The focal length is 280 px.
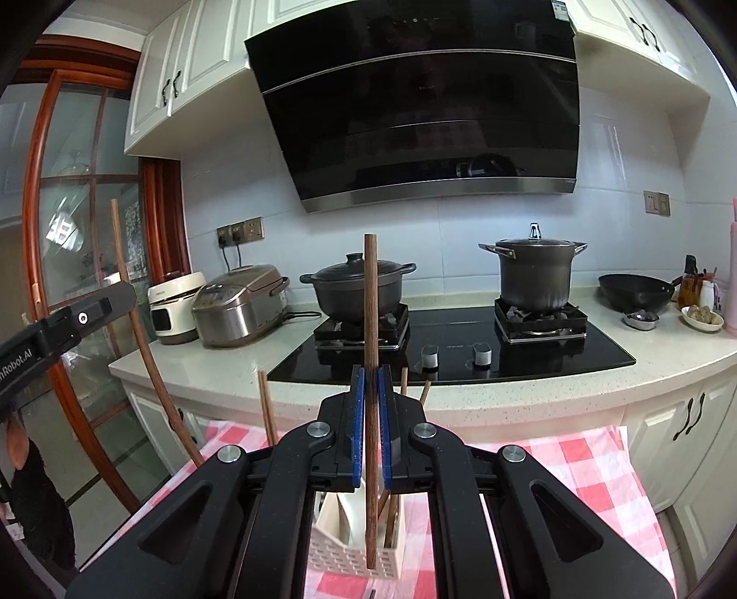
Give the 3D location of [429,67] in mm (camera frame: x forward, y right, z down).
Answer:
(528, 151, -608)

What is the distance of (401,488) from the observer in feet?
0.222

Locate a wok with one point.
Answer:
[638,290]

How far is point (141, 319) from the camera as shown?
114.6cm

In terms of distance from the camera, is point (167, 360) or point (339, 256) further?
point (339, 256)

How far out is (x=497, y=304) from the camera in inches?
28.65

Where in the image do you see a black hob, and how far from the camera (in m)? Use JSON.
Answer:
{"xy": [461, 350], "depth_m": 0.600}

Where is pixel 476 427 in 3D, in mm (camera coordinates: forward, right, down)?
(422, 177, 206)

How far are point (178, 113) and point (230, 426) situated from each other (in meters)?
1.020

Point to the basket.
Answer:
(350, 560)

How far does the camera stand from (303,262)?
1.070m

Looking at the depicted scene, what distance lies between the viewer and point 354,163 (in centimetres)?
77.2

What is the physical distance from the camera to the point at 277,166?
984mm

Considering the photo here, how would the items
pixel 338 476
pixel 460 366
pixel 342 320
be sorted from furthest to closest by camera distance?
pixel 342 320 > pixel 460 366 > pixel 338 476

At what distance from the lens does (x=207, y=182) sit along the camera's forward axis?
1074mm

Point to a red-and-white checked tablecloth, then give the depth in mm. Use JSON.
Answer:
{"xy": [590, 466], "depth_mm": 300}

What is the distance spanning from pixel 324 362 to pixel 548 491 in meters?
0.601

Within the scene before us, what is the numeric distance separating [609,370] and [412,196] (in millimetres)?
716

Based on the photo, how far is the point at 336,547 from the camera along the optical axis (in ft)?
0.642

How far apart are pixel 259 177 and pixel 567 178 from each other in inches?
44.41

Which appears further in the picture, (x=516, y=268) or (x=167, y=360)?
(x=167, y=360)
